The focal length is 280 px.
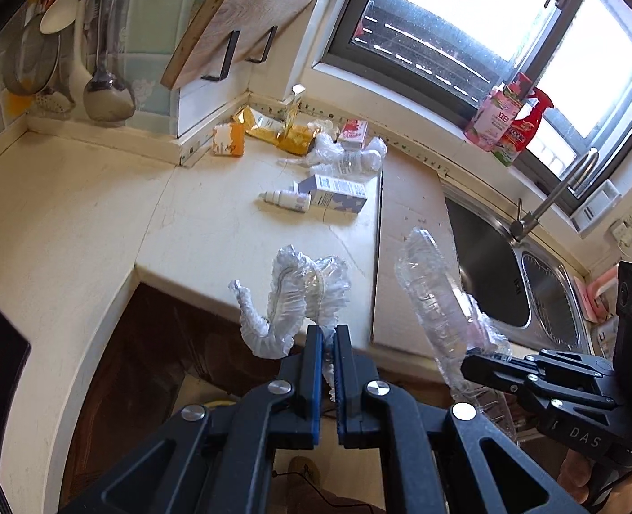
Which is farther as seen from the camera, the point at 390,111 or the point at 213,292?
the point at 390,111

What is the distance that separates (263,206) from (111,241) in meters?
0.219

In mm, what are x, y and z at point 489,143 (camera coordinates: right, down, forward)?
(481, -321, 617)

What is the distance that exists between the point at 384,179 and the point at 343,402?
50.6cm

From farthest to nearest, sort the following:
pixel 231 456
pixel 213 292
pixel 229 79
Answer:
pixel 229 79 > pixel 213 292 > pixel 231 456

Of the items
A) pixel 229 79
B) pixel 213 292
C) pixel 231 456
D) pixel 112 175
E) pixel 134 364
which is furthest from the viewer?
pixel 229 79

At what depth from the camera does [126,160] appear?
362 mm

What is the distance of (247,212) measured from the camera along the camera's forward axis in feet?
1.223

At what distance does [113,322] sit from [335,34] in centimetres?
83.1

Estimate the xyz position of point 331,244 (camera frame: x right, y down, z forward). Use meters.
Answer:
(0.021, -0.017, 0.384)

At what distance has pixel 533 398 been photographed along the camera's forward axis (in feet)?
0.329

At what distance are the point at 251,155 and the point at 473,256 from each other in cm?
65.6

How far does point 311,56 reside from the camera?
1.768 feet

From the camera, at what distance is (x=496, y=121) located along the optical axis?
560mm

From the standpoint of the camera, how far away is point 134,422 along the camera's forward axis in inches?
16.00

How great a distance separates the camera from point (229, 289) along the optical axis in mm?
297

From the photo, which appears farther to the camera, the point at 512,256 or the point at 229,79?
the point at 512,256

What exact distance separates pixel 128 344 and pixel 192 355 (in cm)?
26.0

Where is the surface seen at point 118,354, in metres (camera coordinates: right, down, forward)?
(-0.290, 0.140, 0.312)

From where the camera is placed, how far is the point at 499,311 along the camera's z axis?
23.42 inches

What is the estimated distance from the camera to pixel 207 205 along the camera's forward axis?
35.9 centimetres

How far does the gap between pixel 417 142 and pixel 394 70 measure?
23.6 cm

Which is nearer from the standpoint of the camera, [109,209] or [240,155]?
[109,209]
